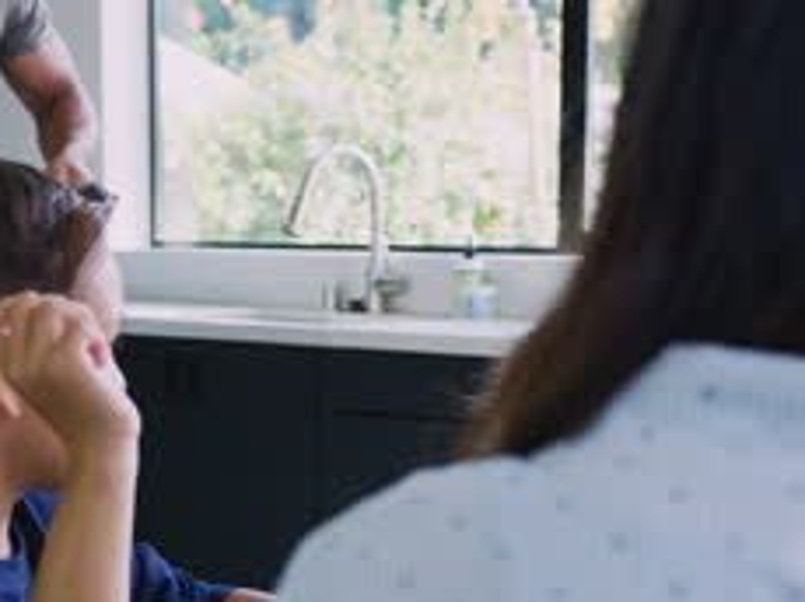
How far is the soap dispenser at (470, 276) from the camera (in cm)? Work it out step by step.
Edges: (473, 233), (477, 317)
Real size ≈ 16.7 cm
Size in pixels = √((477 - 473)² + (317 - 233)²) = 84 px
Focal length ≈ 1840 px
Distance = focal length × real size / size in pixels = 1840 × 16.7 / 84 = 365.8 cm
